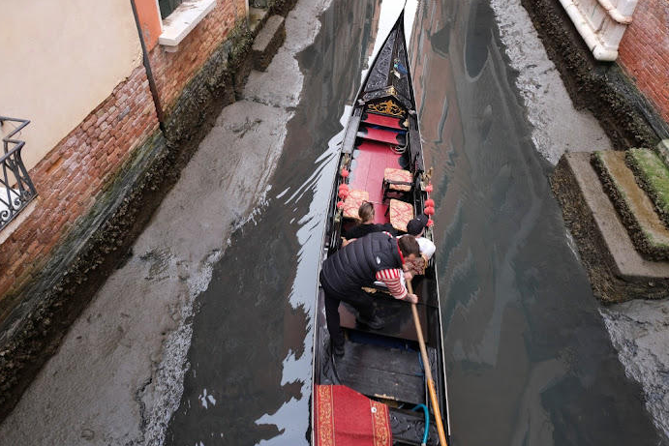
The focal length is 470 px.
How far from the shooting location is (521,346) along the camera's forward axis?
4.03 m

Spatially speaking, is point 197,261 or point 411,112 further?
point 411,112

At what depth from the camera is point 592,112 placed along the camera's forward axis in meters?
6.38

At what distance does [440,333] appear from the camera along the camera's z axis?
3430mm

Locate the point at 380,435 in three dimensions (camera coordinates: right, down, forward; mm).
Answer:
(272, 1275, 2831)

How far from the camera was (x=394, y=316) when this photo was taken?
3579mm

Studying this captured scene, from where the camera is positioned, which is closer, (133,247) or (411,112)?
(133,247)

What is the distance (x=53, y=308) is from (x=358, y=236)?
234 cm

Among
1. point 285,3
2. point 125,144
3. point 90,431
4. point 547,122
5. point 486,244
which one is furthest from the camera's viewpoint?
point 285,3

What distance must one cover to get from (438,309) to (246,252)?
6.35 feet

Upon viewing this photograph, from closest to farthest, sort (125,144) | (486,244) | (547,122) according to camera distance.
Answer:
(125,144) → (486,244) → (547,122)

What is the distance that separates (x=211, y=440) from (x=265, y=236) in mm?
1995

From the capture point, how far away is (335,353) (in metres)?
3.34

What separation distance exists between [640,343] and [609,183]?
166cm

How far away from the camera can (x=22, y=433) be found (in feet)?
10.2

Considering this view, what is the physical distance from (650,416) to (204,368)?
11.3 feet

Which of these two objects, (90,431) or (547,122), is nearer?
(90,431)

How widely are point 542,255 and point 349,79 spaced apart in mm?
4107

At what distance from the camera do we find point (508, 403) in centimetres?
365

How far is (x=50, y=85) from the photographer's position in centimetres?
309

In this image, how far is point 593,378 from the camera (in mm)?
3854

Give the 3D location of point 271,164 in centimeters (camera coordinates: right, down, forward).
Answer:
(-74, -68, 553)

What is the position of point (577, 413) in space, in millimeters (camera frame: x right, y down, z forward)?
(1863, 1463, 3646)
